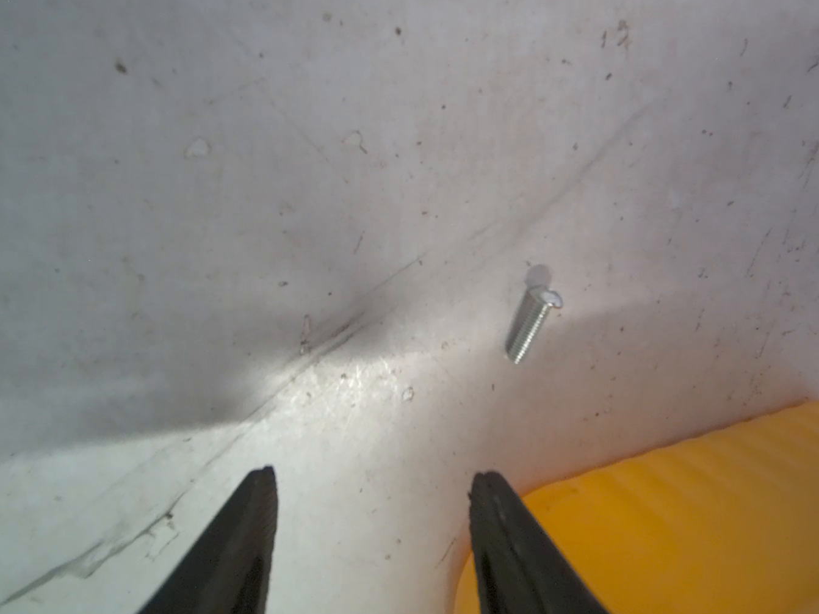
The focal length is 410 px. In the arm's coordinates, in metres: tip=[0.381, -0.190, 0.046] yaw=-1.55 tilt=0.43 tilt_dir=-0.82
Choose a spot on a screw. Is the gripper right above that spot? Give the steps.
Screw: pixel (537, 301)
Going straight down, the gripper lands at: (351, 432)
Gap right in the image ≈ 0.055 m
Gap up in the image ≈ 0.034 m
Image right, in the arm's axes = (cos(yaw), sin(yaw)) = (cos(-1.55), sin(-1.55)) = (0.021, -1.000)
Image up, in the arm's axes = (-sin(yaw), cos(yaw)) = (1.000, 0.021)
Move = gap right · image right + gap up · image up = 0.055 · (0.021, -1.000) + 0.034 · (1.000, 0.021) = (0.035, -0.054) m
Target = tip + move = (0.381, -0.190) + (0.035, -0.054) = (0.416, -0.244) m
Length of the move = √(0.035² + (-0.054)²) = 0.064 m
Lined up (within 0.02 m)? 0.064 ≥ 0.02, so no
